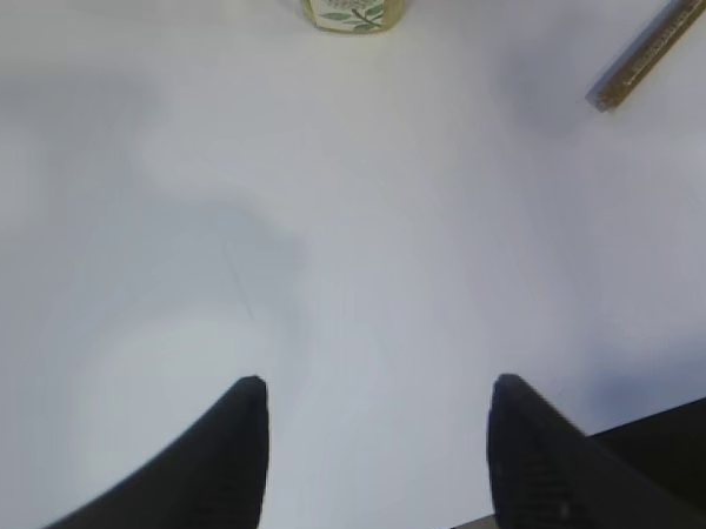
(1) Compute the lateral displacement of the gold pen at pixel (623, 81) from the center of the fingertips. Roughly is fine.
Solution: 6 in to the right, more or less.
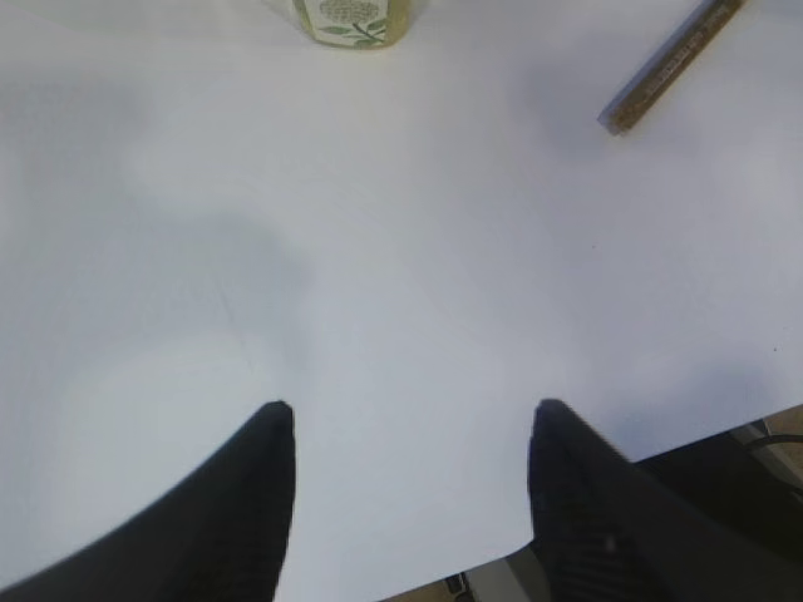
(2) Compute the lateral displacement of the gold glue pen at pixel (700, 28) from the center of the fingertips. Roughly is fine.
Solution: 6 in to the right, more or less.
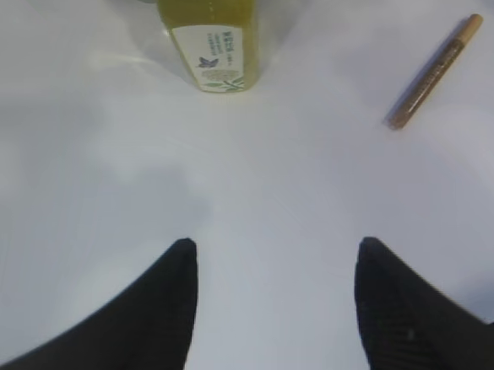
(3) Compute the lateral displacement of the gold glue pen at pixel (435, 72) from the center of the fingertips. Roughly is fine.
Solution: 6 in to the right, more or less.
